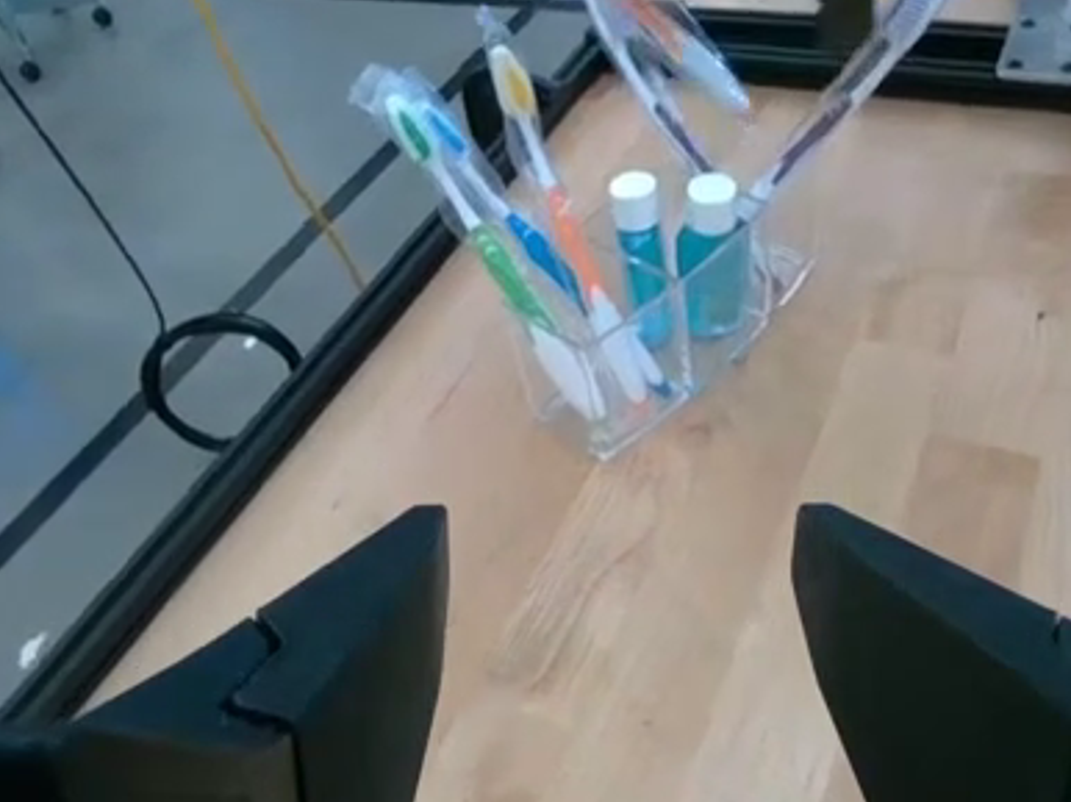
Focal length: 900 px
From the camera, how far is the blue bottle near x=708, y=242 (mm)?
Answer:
423 mm
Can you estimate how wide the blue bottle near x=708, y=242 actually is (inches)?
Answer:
1.4 in
